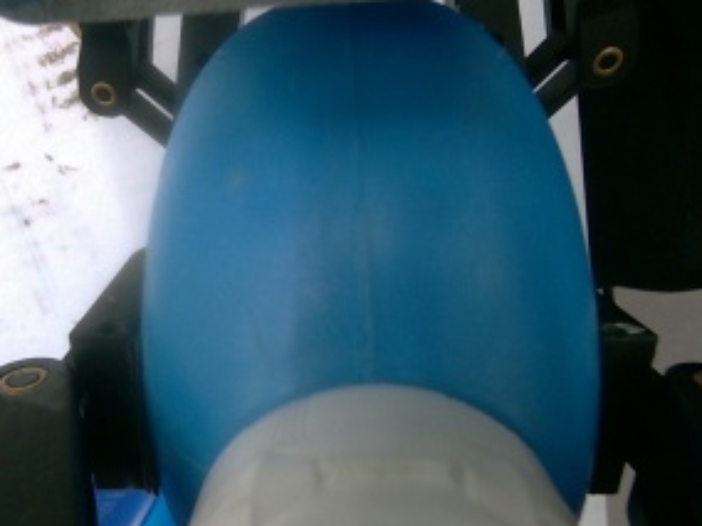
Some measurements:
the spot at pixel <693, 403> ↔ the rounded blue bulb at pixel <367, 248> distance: 4.4 cm
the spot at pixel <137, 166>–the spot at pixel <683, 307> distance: 103.8 cm
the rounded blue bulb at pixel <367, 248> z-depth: 6.6 cm
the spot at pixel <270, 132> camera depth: 6.9 cm
